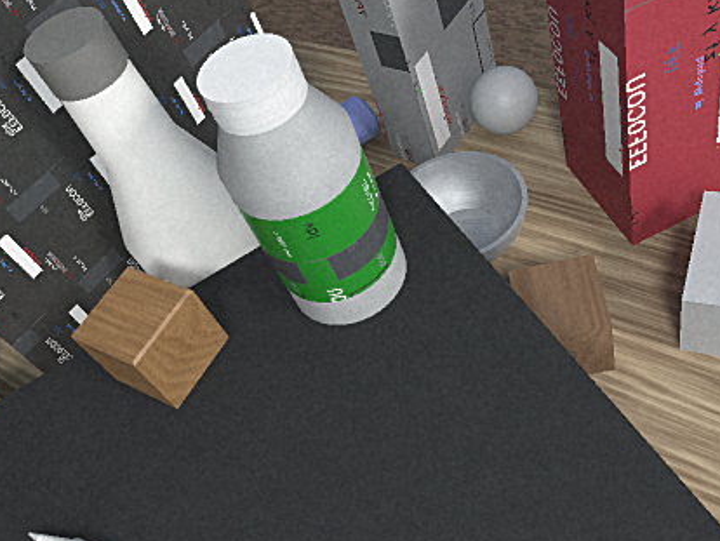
What is the Euclidean distance between the bottle @ (301,181) and the surface at (515,320) (centimetres)? Round it.
Straight line: 9 cm.
What is the Euclidean distance between the ball @ (503,100) and the block @ (152,336) (centimetres)? Round it.
Straight line: 29 cm.
What is the Euclidean distance between the surface at (423,54) and the surface at (164,89) (centimetres)? Round it.
Straight line: 17 cm.
What is the Euclidean distance between the surface at (9,228) and the surface at (484,430) (centimetres)? Round it.
Straight line: 21 cm.
What is the Euclidean distance between the surface at (630,220) and the surface at (317,2) (centimetres)? Round it.
Straight line: 203 cm.
What's the distance from my viewpoint to the bottle @ (301,181) (centimetres)? Round it.
Estimated at 25 cm.
Which is farther from the spot the photo was taken from, the surface at (630,220) or the ball @ (503,100)?
The more distant is the ball @ (503,100).
